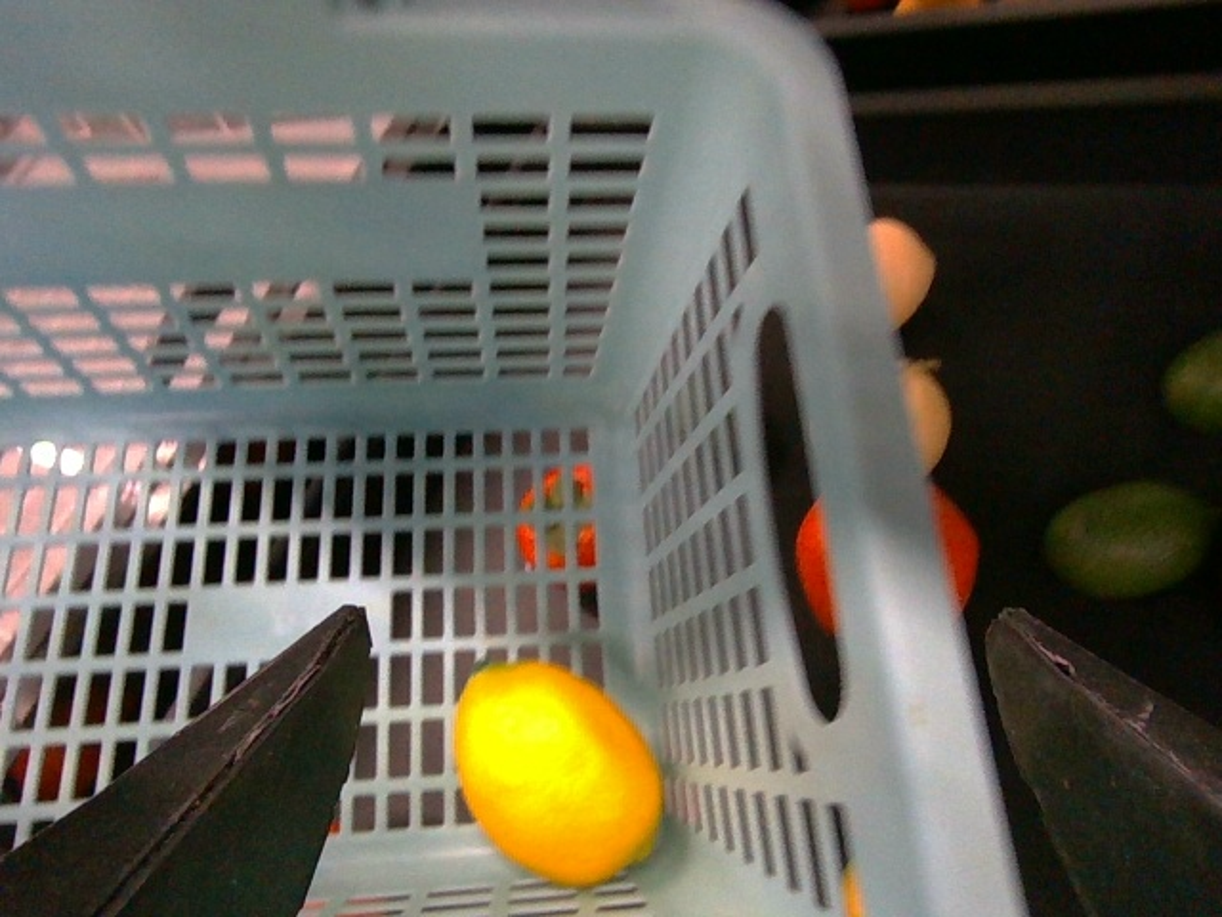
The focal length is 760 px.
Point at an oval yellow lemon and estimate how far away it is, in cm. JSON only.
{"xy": [558, 772], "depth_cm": 26.5}
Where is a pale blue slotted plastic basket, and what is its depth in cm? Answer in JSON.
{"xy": [900, 574], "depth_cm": 15.2}
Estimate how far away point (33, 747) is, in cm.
30.2
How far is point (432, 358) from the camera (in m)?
0.322
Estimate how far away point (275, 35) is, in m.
0.189
